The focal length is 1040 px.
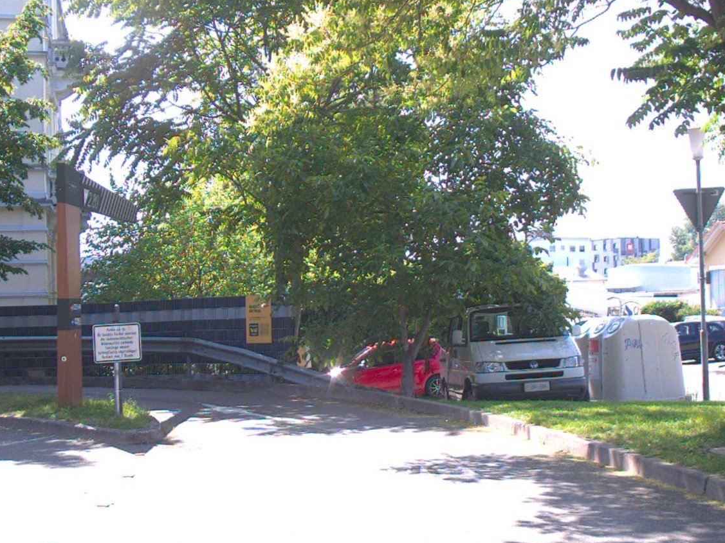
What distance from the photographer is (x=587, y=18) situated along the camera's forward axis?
982cm

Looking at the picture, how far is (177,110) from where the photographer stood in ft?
63.5

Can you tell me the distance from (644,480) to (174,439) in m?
6.11

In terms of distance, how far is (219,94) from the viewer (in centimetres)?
2035

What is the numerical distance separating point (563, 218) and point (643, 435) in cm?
897

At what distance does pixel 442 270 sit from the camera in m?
16.0

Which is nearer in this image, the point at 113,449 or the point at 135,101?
the point at 113,449

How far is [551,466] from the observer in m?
9.62

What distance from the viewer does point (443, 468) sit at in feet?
32.0

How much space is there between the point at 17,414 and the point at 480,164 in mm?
8868

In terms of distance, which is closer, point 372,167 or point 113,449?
point 113,449

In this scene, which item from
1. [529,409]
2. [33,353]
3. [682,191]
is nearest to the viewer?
[529,409]

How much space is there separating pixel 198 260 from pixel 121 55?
753cm

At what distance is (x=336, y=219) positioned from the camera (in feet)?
54.0

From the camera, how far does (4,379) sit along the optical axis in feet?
66.1

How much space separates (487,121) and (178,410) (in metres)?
6.71

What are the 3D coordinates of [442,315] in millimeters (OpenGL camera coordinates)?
(1424, -741, -18649)

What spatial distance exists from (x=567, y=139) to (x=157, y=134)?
765 centimetres

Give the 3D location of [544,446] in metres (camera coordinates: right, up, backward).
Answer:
(1.88, -1.72, -10.78)

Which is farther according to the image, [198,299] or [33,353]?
[198,299]

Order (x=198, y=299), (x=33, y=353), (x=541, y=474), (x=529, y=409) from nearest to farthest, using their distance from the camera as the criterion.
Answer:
(x=541, y=474) < (x=529, y=409) < (x=33, y=353) < (x=198, y=299)

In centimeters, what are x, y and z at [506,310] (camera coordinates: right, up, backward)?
(241, -62, -1751)

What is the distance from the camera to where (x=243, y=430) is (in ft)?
43.6
